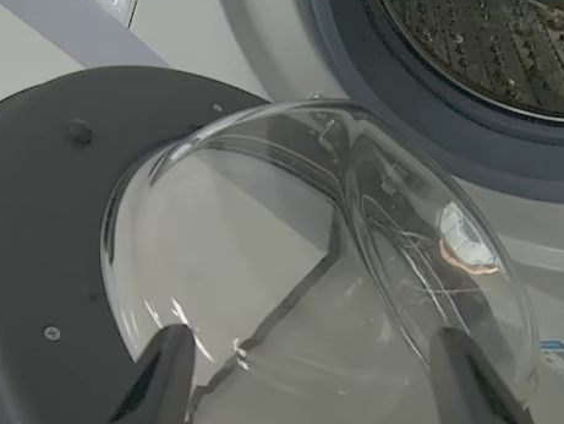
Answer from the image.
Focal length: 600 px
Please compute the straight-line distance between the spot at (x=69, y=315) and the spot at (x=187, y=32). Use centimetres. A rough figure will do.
34 cm

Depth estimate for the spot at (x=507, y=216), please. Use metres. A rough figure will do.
0.55 m

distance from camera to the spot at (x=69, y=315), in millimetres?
276 mm

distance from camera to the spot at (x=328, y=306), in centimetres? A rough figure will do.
31 cm

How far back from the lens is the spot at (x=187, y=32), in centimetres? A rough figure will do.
55 cm

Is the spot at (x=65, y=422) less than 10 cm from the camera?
Nope

